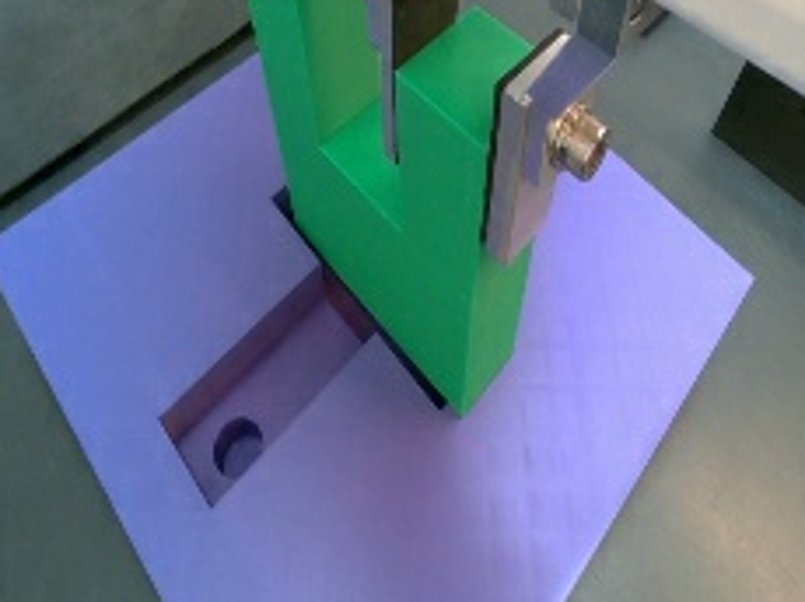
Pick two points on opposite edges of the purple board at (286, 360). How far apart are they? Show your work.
Real size ~ 24.1 cm
Opposite edges: (41, 213), (596, 546)
Apparent size = sqrt((596 - 41)**2 + (546 - 213)**2) = 647 px
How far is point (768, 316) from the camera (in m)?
0.29
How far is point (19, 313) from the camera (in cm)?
20.9
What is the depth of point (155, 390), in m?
0.20
